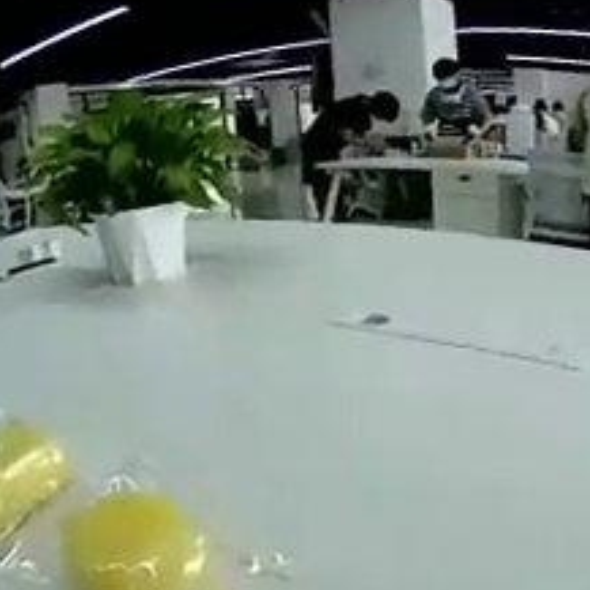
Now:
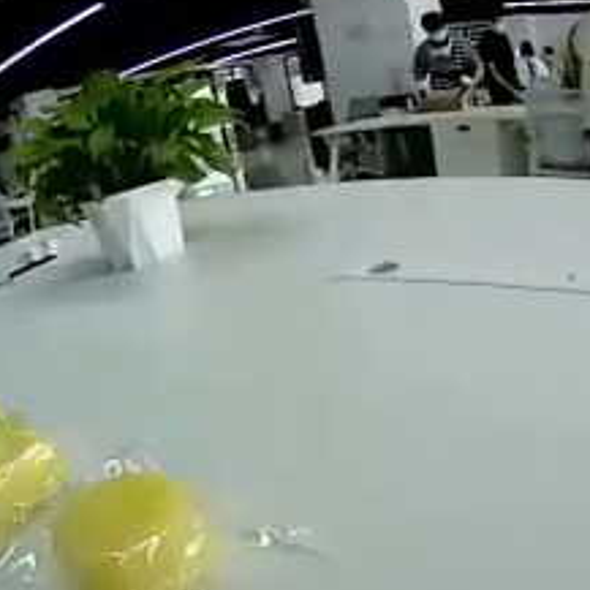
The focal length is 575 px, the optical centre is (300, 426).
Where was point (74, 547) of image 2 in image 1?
[79, 556]
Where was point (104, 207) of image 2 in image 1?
[113, 221]
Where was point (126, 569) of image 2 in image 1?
[129, 580]
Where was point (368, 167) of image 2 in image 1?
[366, 204]
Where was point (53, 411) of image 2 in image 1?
[55, 414]
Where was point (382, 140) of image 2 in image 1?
[383, 179]
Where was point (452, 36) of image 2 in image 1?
[464, 84]
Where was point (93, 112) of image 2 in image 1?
[115, 127]
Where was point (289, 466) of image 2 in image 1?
[281, 499]
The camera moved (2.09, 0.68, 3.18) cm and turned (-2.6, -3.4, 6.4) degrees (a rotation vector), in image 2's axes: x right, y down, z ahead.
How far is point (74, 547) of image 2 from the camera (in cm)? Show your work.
Same point in image 1: (79, 556)
Lens distortion: too large to triangulate
Depth by eye ≈ 25.6 cm
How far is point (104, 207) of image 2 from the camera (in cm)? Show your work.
Same point in image 1: (113, 221)
Lens distortion: too large to triangulate
Depth by eye ≈ 79.7 cm
